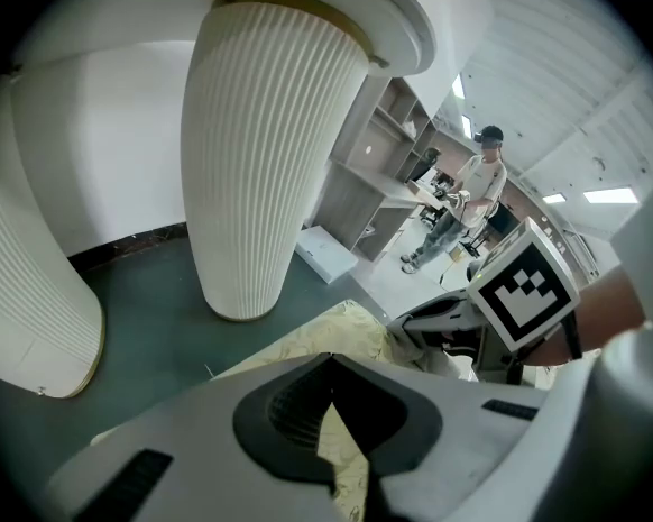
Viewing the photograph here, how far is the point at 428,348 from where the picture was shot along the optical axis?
0.163m

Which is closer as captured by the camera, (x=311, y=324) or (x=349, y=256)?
(x=311, y=324)

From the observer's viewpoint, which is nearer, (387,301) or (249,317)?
(249,317)

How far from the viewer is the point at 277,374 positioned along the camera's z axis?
0.245 ft

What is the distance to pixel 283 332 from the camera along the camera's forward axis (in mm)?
563

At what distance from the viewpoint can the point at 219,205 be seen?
0.829ft

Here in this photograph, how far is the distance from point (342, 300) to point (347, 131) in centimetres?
84.8

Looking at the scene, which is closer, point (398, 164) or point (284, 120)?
point (284, 120)

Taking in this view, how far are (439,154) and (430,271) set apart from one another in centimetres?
143.8

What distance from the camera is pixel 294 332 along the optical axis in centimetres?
17.2

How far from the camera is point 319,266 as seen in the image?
804 mm

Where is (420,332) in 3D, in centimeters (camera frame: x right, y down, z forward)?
(10.4, 7.9, 16.5)

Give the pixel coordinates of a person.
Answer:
(485,177)

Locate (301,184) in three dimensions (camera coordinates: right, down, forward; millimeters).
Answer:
(-45, -137, 292)

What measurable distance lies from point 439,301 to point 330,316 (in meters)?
0.141

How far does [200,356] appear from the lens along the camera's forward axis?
1.314 ft

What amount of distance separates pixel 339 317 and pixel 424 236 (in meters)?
3.183

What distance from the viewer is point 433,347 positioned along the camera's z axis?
6.17 inches
